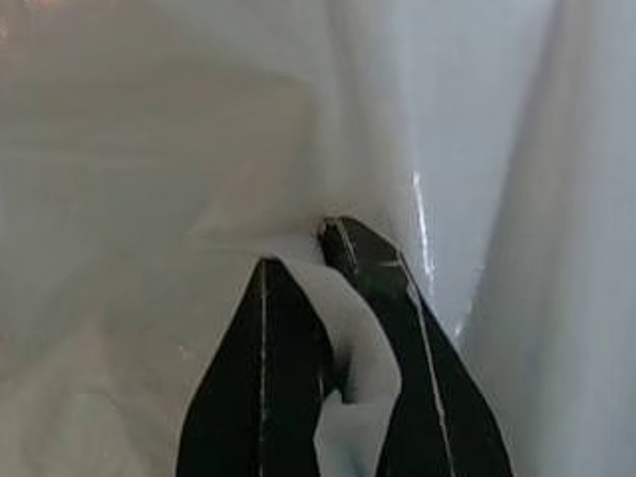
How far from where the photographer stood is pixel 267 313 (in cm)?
8.1

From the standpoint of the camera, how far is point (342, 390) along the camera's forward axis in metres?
0.080

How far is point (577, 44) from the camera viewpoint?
0.398 feet

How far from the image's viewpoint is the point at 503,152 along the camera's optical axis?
11.8cm

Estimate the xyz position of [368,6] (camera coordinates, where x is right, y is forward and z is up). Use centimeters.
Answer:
(0.7, 11.0, 3.2)

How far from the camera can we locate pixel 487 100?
0.116m

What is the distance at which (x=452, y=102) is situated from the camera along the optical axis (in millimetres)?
112

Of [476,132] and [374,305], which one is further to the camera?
[476,132]

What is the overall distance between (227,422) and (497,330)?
4.8 centimetres

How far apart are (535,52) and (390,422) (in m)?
0.068

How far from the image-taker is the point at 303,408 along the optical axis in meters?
0.076

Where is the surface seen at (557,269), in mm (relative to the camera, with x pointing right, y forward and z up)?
(32, 113, -4)

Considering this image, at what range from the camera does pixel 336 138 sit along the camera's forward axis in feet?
0.367

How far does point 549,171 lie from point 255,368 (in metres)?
0.059

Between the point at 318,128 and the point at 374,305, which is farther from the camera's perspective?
the point at 318,128

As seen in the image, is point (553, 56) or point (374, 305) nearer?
point (374, 305)

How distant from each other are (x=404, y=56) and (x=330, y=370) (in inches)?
1.92
